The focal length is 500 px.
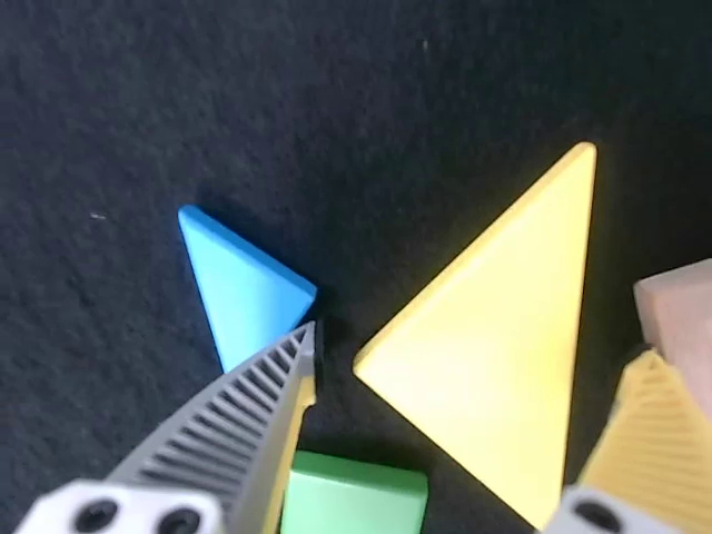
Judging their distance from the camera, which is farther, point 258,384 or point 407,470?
point 407,470

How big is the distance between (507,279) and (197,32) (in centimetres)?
8.3

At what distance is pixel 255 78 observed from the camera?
10.5cm

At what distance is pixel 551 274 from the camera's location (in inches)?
4.36

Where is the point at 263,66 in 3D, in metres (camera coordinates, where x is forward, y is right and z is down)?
(0.105, -0.017, -0.040)

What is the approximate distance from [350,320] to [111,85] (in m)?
0.074

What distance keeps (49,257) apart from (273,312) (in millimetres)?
56

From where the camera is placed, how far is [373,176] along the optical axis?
0.359ft

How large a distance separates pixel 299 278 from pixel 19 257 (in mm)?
68

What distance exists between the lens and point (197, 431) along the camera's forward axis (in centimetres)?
8.8

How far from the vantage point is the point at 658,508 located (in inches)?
2.96

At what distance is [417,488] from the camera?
0.412ft

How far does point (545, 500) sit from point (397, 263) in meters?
0.072

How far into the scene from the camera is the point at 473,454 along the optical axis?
0.124m

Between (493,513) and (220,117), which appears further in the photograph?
(493,513)

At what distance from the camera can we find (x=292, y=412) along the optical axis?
101mm

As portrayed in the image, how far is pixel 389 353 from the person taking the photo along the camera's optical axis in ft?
0.387

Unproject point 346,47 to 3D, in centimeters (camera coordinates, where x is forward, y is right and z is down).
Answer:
(10.2, 0.1, -4.3)

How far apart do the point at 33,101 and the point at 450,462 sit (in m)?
0.130

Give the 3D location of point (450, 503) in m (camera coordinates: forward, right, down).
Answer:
(0.135, 0.028, 0.064)
